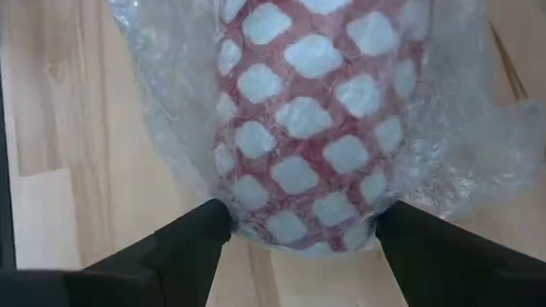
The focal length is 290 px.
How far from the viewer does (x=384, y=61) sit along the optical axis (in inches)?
3.11

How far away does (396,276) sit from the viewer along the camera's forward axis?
0.298 feet

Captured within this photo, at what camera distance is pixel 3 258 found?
14.7cm

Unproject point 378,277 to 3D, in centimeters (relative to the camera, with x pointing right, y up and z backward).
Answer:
(5.1, -6.0, -13.9)

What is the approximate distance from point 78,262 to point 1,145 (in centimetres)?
7.9

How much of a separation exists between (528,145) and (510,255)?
0.117 meters

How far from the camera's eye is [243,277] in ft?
0.463

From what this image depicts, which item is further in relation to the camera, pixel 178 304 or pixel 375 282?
pixel 375 282

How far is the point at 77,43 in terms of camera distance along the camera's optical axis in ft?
0.542

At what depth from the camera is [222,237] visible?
0.321 feet

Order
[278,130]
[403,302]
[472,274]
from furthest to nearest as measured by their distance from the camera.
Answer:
[403,302] → [278,130] → [472,274]

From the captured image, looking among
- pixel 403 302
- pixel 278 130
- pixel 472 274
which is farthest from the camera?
pixel 403 302

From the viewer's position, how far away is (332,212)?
0.088 m

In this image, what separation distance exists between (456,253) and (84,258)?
16.2 centimetres

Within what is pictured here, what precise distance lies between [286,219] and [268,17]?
2.29 inches

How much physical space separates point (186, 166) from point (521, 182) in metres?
0.167

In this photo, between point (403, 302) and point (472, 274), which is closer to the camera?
point (472, 274)

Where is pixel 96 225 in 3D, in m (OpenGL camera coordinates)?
(-0.091, -0.037, -0.148)

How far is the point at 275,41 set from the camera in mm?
79

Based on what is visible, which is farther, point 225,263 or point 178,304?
point 225,263

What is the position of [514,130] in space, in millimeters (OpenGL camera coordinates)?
(123, 11, -148)

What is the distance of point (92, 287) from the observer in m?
0.038
